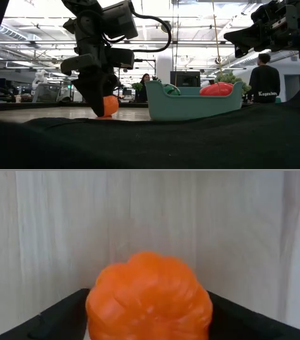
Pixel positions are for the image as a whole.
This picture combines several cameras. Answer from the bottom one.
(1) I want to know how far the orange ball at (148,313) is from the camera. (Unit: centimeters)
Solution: I'd say 7.3 cm.
